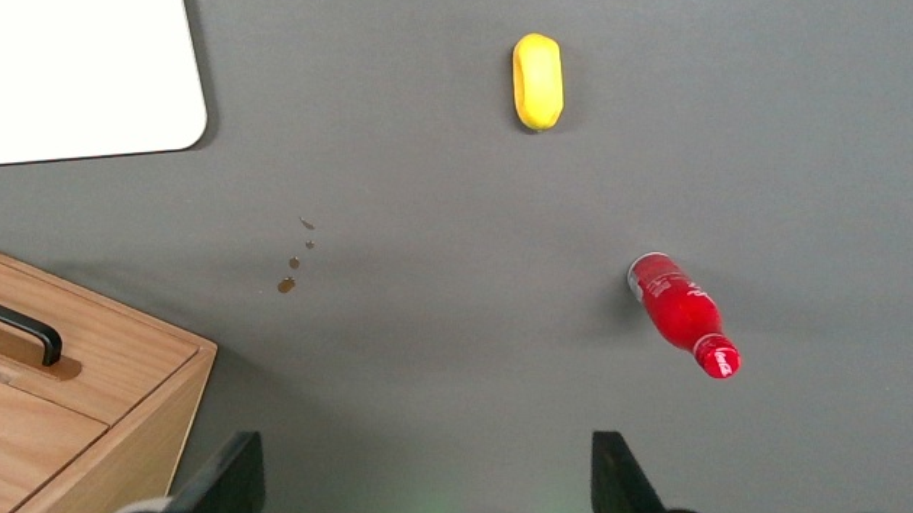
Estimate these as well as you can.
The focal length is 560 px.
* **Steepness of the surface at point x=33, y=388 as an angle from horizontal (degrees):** 90°
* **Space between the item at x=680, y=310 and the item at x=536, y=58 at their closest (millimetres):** 163 millimetres
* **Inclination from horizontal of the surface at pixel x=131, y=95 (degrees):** 1°
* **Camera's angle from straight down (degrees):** 18°
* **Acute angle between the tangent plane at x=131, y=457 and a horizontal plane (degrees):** 88°
